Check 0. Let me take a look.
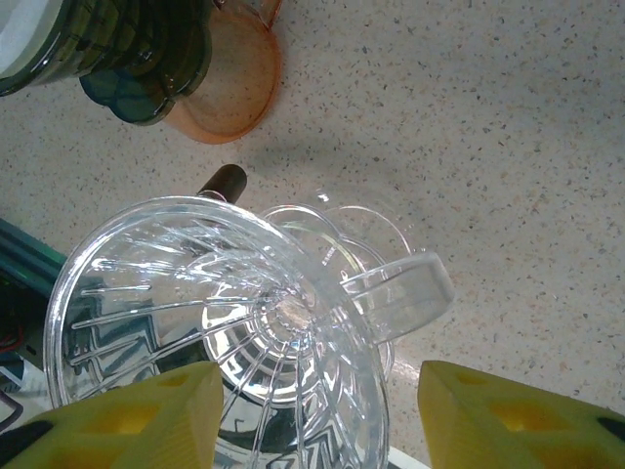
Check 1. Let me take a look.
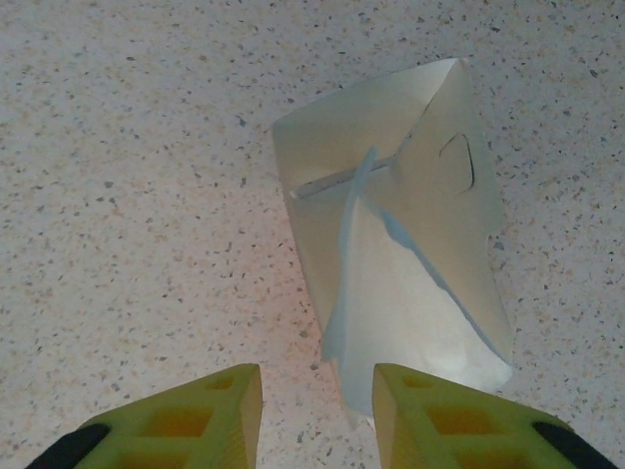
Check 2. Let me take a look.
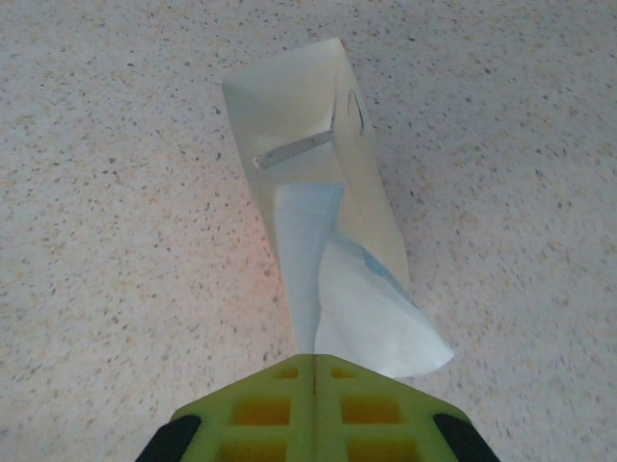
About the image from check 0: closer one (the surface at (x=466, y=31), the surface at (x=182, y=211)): The surface at (x=182, y=211)
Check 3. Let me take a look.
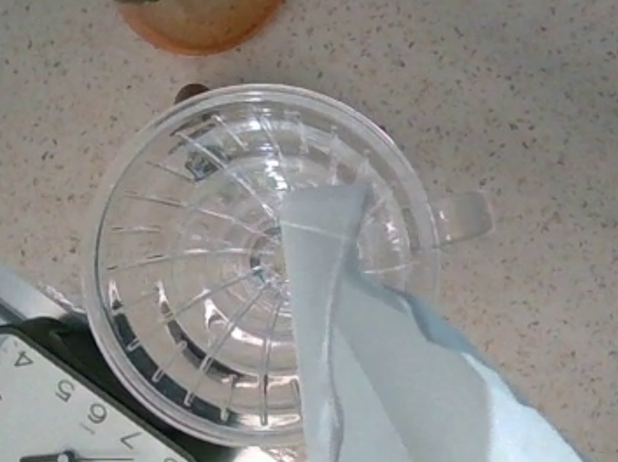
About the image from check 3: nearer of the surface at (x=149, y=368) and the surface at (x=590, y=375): The surface at (x=149, y=368)
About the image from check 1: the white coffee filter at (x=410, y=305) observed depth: 7.6 inches
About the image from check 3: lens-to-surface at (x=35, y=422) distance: 14.6 inches
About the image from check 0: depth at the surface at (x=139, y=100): 8.5 inches
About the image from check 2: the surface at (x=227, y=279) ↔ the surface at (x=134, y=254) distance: 2.5 inches
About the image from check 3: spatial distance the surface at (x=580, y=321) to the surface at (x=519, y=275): 1.6 inches
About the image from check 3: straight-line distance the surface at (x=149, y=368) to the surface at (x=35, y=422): 7.5 inches
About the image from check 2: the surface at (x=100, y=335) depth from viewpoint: 9.3 inches
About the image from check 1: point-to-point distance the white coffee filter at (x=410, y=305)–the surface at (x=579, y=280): 3.6 inches
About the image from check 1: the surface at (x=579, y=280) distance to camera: 7.9 inches
